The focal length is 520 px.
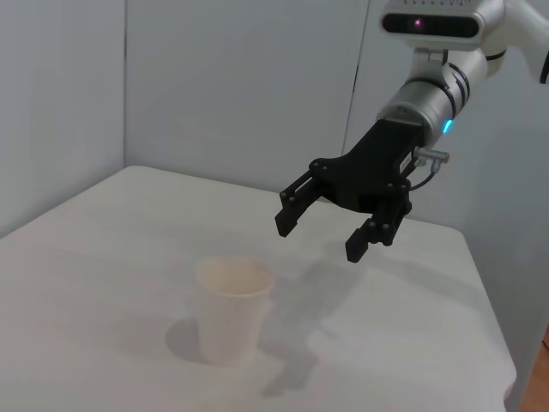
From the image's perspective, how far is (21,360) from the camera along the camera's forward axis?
0.447 meters

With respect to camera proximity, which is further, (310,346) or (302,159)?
(302,159)

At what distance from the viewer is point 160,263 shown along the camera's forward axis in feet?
2.096

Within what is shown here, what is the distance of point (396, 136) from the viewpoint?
1.440 feet

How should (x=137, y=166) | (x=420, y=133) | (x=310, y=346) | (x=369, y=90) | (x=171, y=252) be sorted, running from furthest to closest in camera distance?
1. (x=137, y=166)
2. (x=369, y=90)
3. (x=171, y=252)
4. (x=310, y=346)
5. (x=420, y=133)

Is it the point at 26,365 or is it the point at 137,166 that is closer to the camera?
the point at 26,365

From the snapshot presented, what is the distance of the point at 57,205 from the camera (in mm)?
765

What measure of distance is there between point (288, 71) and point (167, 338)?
521 millimetres

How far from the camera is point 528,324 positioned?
3.088 ft

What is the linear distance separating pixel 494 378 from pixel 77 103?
646 mm

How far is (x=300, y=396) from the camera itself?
0.456 meters

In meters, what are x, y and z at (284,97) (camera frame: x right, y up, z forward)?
(0.026, 0.187, 0.881)

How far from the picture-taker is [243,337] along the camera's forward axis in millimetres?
464

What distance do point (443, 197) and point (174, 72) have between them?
0.507m

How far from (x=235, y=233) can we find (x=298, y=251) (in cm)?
9.6

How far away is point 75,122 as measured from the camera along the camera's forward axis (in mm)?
773

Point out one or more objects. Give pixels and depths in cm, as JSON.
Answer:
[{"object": "cup", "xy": [232, 310], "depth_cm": 44.6}]

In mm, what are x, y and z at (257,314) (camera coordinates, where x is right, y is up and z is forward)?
(-10, -94, 459)
